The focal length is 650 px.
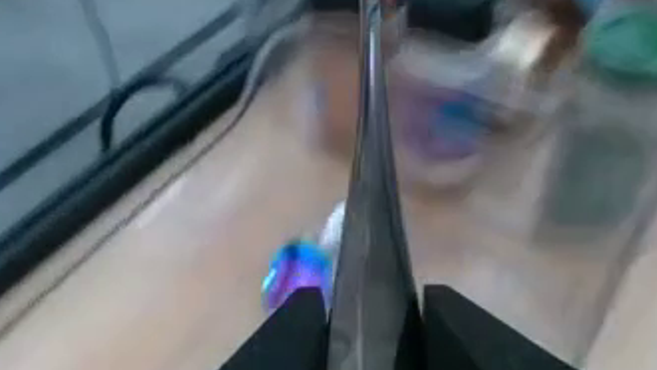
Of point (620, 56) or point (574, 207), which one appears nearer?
point (620, 56)

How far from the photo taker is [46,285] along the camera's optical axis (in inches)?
12.99

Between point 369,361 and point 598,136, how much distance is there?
21.2cm

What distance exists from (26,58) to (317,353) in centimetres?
215.2

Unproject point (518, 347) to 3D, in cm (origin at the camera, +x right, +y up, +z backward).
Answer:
(2.3, -2.0, -8.0)

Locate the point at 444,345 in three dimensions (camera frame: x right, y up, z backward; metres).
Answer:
(0.015, -0.021, -0.085)

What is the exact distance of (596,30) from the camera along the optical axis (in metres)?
0.26

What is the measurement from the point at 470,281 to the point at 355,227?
0.770ft

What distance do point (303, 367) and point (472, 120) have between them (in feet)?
0.86

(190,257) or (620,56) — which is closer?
(620,56)

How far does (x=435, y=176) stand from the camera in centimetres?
34.8

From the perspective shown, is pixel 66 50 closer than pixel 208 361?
No

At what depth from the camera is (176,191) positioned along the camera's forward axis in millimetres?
374

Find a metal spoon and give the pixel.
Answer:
[363,132]

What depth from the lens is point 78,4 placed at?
2.19 metres

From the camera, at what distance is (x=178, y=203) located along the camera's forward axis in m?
0.37

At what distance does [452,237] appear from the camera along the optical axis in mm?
336

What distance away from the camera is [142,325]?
1.015 ft
